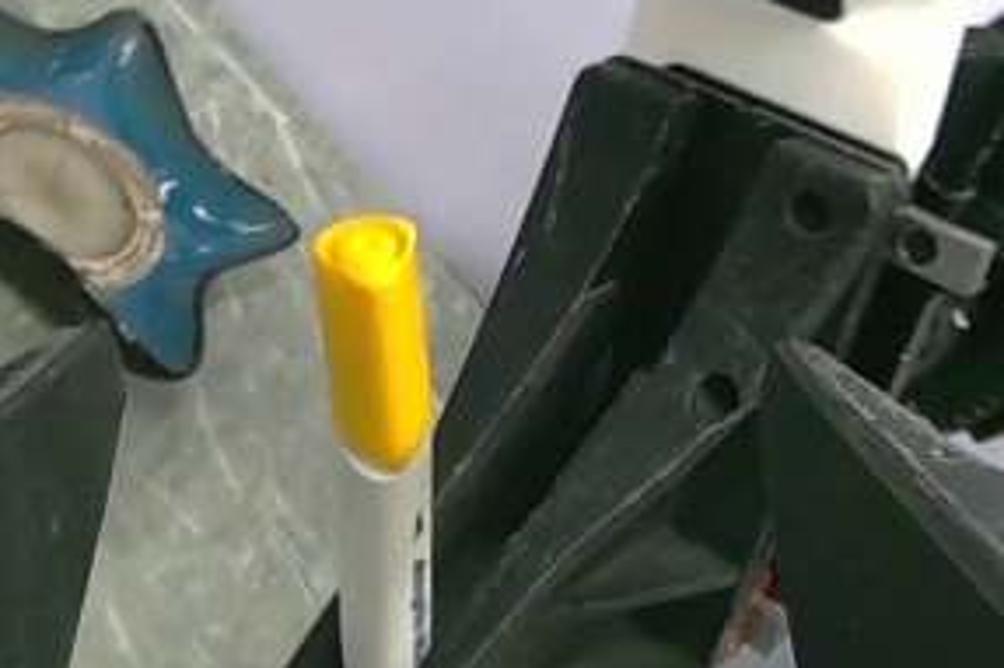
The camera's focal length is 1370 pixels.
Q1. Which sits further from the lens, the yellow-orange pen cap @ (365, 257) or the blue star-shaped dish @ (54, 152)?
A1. The blue star-shaped dish sits farther back.

